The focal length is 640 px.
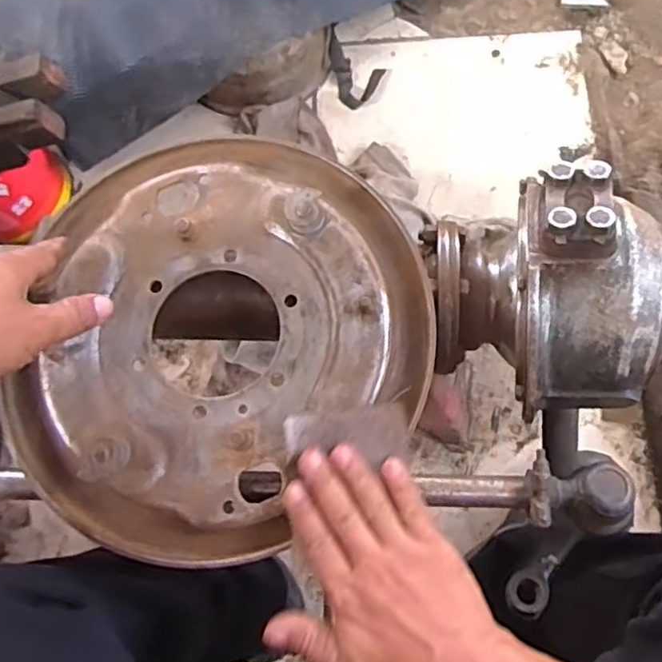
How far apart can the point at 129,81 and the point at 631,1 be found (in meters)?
0.723

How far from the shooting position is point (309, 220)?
0.463 metres

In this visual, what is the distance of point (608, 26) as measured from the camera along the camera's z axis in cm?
89.1

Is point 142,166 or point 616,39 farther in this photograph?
point 616,39

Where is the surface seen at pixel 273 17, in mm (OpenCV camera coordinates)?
(-69, -399, 810)

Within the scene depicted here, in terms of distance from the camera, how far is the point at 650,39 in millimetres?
872

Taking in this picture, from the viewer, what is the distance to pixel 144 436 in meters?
0.459

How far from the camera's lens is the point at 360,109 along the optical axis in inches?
35.50

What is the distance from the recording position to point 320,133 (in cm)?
89.7

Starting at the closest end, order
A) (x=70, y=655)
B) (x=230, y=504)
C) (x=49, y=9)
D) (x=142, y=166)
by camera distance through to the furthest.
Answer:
(x=70, y=655)
(x=230, y=504)
(x=142, y=166)
(x=49, y=9)

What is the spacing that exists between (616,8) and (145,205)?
2.596 feet

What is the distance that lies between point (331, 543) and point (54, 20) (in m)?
0.758

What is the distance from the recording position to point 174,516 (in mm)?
467

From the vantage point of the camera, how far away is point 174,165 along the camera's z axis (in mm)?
512

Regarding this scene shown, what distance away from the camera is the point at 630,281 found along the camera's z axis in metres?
0.422

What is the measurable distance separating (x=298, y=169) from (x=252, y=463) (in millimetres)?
222

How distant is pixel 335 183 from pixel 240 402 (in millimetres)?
176

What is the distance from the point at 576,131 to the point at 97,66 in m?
0.635

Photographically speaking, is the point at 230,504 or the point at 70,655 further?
the point at 230,504

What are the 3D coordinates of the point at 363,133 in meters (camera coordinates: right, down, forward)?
(0.049, -0.281, 0.896)

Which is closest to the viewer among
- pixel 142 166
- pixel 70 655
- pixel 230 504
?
pixel 70 655

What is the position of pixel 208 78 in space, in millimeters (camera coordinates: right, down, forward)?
(-153, -325, 834)

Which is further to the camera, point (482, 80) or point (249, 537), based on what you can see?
point (482, 80)
